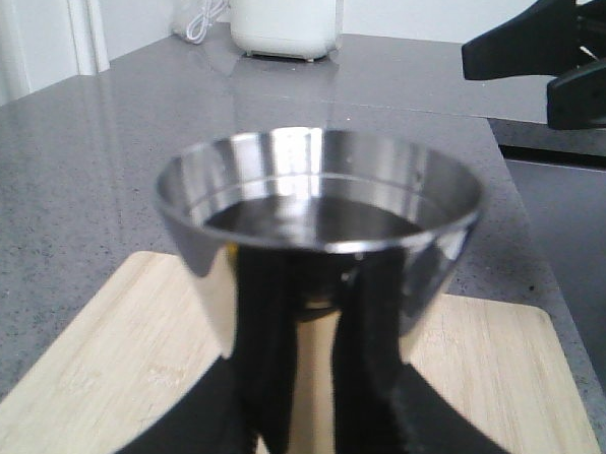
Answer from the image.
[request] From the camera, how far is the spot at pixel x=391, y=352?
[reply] The camera is separated from the spot at pixel x=391, y=352 by 0.065 meters.
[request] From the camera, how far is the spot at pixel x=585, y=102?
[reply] The camera is separated from the spot at pixel x=585, y=102 by 0.213 meters.
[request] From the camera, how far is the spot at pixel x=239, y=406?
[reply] The camera is separated from the spot at pixel x=239, y=406 by 0.084 meters.
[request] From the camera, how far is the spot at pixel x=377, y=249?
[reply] The camera is separated from the spot at pixel x=377, y=249 by 0.051 meters.
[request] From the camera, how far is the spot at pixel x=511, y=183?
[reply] The camera is separated from the spot at pixel x=511, y=183 by 0.530 meters.
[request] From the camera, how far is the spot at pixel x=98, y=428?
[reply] The camera is separated from the spot at pixel x=98, y=428 by 0.230 meters.
